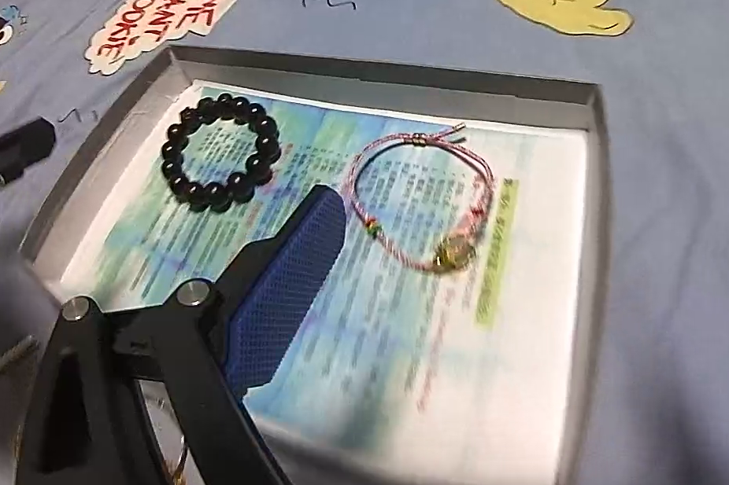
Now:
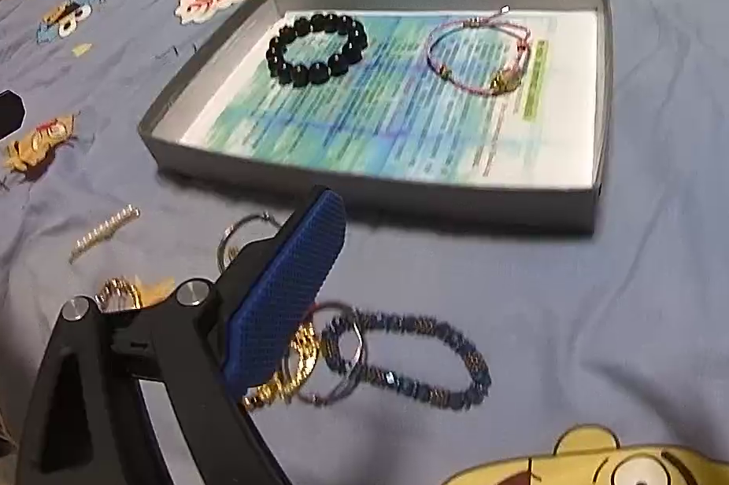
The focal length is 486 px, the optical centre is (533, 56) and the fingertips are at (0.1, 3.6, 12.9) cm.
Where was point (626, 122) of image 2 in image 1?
[621, 334]
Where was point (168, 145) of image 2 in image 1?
[53, 277]
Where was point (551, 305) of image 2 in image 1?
out of view
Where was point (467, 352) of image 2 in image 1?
out of view
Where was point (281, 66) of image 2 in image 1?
[175, 177]
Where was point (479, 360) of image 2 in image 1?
out of view
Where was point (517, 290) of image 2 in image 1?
out of view
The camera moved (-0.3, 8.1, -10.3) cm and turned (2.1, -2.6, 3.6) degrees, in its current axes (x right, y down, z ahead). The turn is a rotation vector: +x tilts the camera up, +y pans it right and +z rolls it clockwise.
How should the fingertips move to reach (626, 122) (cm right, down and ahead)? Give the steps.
Match in image 1: (621, 334)
Lens distortion: too large to triangulate
Estimated depth ≈ 27.0 cm
Right of the camera = (x - centre x) × depth / focal length = (626 - 533) × 27.0 / 486 = 5.2 cm
Down from the camera = (y - centre y) × depth / focal length = (122 - 56) × 27.0 / 486 = 3.7 cm
Offset = (right, down, depth) - fingertips = (5.2, 3.7, 27.0) - (0.1, 3.6, 12.9) = (5.1, 0.1, 14.1) cm
Is that point where the fingertips would close? no
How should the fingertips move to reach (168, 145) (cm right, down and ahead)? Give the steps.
Match in image 1: (53, 277)
Lens distortion: too large to triangulate
Estimated depth ≈ 23.0 cm
Right of the camera ≈ -22.3 cm
Down from the camera ≈ 5.5 cm
Offset = (right, down, depth) - fingertips = (-22.3, 5.5, 23.0) - (0.1, 3.6, 12.9) = (-22.4, 1.9, 10.1) cm
Is that point where the fingertips would close? no
